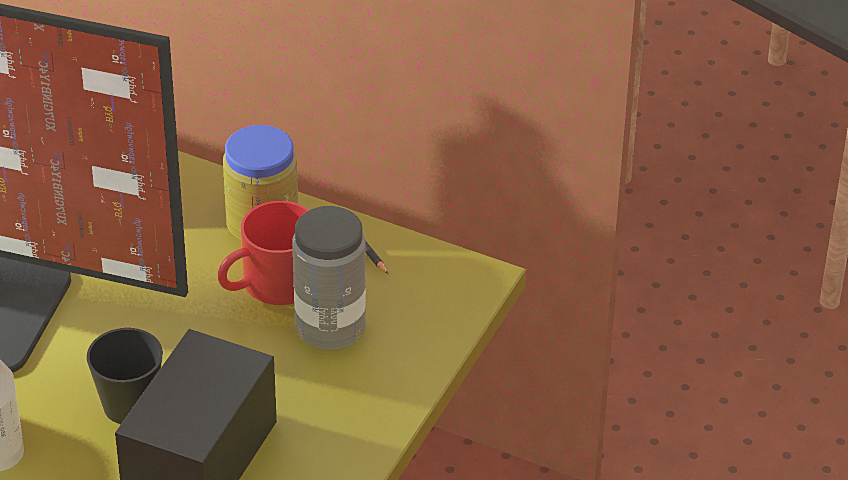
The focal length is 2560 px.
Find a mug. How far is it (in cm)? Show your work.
Pixel: (266, 253)
Edges: (254, 297), (269, 202)
Span in pixels = sqrt((269 - 254)^2 + (297 - 202)^2) = 96 px
Physical span ≈ 10.3 cm
Depth = focal length * physical span / span in pixels = 2560 * 10.3 / 96 = 274.7 cm
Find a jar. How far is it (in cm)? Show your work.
Pixel: (257, 171)
Edges: (224, 183), (296, 179)
Span in pixels = sqrt((296 - 224)^2 + (183 - 179)^2) = 72 px
Physical span ≈ 7.7 cm
Depth = focal length * physical span / span in pixels = 2560 * 7.7 / 72 = 273.8 cm
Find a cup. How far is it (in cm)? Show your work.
Pixel: (123, 368)
Edges: (98, 394), (143, 331)
Span in pixels = sqrt((143 - 98)^2 + (394 - 331)^2) = 77 px
Physical span ≈ 8.0 cm
Depth = focal length * physical span / span in pixels = 2560 * 8.0 / 77 = 266.0 cm
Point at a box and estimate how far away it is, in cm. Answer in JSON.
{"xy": [200, 413], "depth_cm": 249.1}
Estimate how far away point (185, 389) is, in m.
2.515
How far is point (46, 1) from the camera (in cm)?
324.8
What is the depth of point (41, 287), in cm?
274.2
